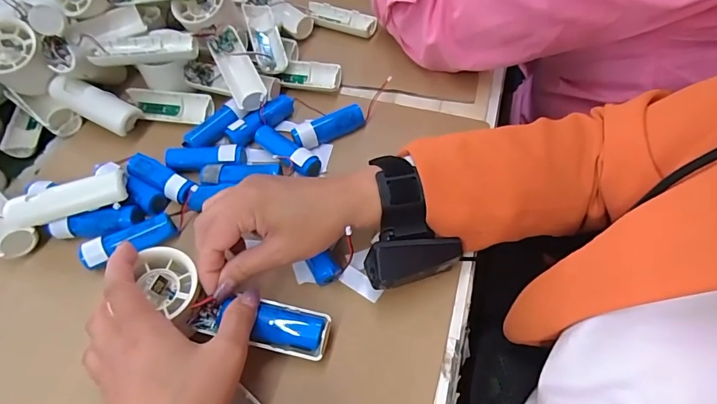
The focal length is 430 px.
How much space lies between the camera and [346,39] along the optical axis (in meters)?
0.517

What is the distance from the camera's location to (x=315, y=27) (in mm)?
524

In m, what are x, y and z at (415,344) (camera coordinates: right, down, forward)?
(0.042, 0.104, 0.312)

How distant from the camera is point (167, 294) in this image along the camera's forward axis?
300 millimetres

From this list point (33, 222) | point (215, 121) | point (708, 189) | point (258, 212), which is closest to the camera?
point (708, 189)

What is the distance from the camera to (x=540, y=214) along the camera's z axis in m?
0.325

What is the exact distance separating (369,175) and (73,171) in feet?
1.033

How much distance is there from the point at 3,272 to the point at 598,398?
448mm

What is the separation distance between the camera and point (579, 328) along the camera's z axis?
24.2 cm

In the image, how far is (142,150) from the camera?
431 mm

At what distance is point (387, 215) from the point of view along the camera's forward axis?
311 millimetres

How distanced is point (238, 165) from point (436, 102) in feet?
0.707

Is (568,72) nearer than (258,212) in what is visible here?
No

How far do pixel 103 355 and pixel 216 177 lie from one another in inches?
6.61

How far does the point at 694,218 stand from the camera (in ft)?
0.657

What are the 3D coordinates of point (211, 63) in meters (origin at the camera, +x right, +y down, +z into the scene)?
(-0.158, -0.149, 0.457)

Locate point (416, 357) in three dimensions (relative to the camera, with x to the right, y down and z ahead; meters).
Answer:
(0.042, 0.112, 0.307)

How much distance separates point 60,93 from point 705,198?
525mm

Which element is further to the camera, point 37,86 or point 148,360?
point 37,86

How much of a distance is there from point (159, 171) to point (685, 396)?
0.402 meters

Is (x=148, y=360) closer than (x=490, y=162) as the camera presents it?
Yes

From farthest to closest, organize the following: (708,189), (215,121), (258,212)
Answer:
(215,121)
(258,212)
(708,189)

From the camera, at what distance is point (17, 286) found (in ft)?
1.154
